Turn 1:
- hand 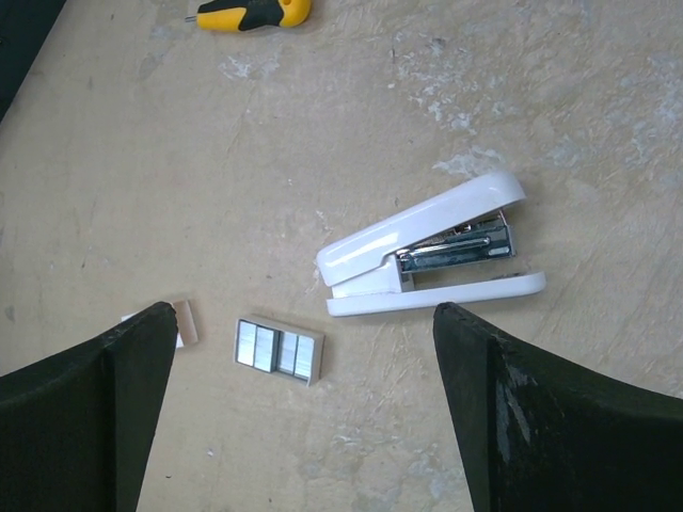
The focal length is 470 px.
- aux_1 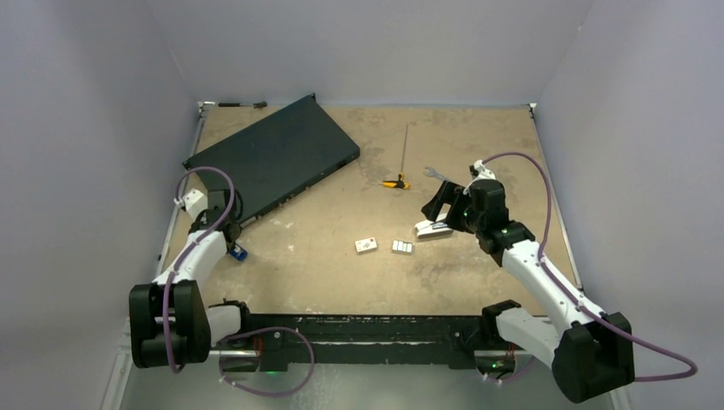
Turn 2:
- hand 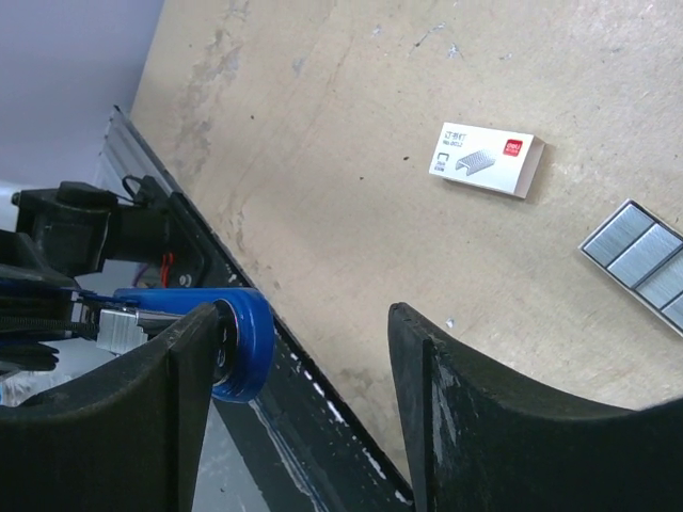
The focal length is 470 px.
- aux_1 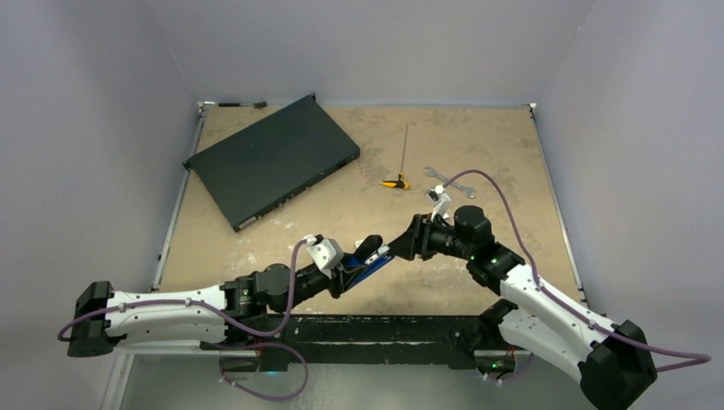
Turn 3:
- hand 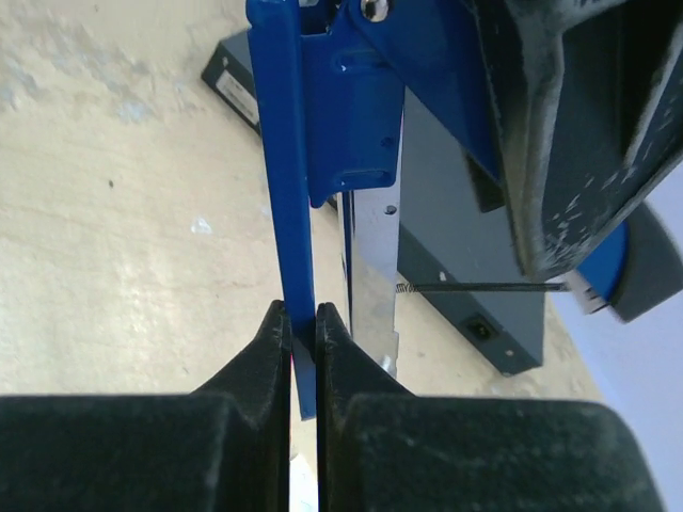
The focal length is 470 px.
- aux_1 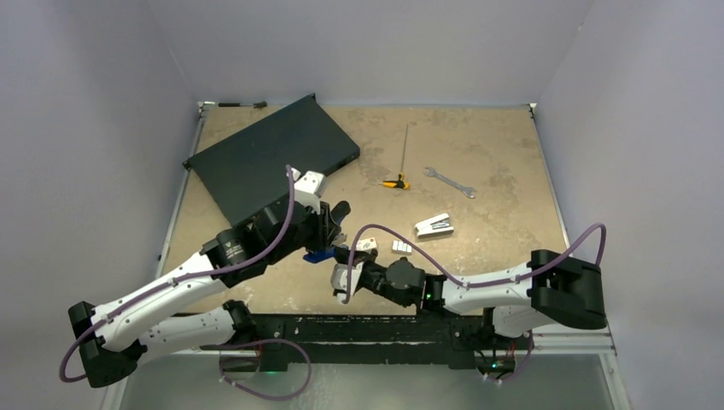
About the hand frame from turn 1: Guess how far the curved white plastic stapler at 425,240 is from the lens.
~0.219 metres
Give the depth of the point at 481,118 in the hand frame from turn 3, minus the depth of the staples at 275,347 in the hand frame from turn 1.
-0.180 metres
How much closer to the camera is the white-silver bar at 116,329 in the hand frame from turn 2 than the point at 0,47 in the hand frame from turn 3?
0.137 metres
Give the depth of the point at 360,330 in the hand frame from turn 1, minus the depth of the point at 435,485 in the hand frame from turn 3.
0.232 metres
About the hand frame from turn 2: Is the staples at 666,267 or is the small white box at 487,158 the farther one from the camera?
the small white box
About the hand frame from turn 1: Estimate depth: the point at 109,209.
~0.342 metres
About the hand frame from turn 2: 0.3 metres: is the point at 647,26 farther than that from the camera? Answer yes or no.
no
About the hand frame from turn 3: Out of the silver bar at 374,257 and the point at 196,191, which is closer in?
the silver bar at 374,257
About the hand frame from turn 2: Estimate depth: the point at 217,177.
~0.468 metres
